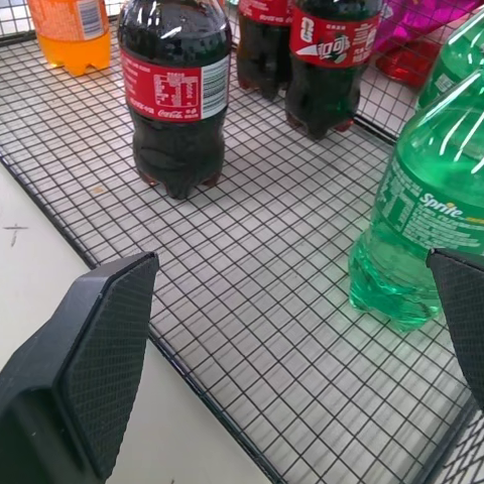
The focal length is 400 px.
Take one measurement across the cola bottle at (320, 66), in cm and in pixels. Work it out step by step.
Physical size ≈ 5.6 cm
Edge pixels: (292, 65), (364, 70)
Size in pixels = √((364 - 292)² + (70 - 65)²) = 72 px
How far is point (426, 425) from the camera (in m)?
0.200
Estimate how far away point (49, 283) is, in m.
0.228
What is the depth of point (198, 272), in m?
0.246
